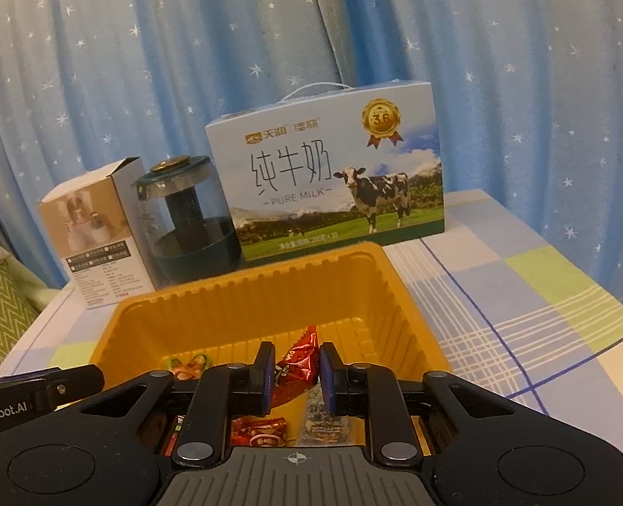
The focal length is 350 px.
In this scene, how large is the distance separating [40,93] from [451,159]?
1.042 meters

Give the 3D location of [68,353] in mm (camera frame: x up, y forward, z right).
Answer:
(-130, 363, -320)

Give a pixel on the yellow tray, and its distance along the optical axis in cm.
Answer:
(223, 309), 32.5 cm

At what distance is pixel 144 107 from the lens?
2.171 feet

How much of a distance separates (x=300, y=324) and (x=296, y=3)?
0.479 metres

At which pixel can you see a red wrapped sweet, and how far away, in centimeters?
(258, 432), 22.4 centimeters

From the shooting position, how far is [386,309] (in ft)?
0.886

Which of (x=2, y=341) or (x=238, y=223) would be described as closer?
(x=238, y=223)

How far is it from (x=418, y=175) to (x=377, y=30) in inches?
13.25

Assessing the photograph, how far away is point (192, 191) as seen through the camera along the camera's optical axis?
416mm

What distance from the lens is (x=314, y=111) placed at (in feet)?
1.227

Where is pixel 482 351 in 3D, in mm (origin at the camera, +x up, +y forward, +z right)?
(-84, 269, 150)

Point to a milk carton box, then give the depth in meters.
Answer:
(335, 174), 0.409 meters

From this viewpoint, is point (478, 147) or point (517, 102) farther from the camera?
point (478, 147)

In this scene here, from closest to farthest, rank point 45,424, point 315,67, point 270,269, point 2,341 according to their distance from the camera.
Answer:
point 45,424 → point 270,269 → point 315,67 → point 2,341

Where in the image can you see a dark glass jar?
[186, 220]

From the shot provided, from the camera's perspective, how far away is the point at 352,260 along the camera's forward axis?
0.319 meters

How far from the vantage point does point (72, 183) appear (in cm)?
41.2

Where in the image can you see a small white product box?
(93, 234)

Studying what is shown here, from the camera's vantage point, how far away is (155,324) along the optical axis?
32.4 centimetres

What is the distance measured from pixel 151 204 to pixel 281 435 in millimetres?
316

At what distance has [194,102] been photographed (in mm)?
638

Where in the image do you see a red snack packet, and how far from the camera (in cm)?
(295,376), 13.0 cm
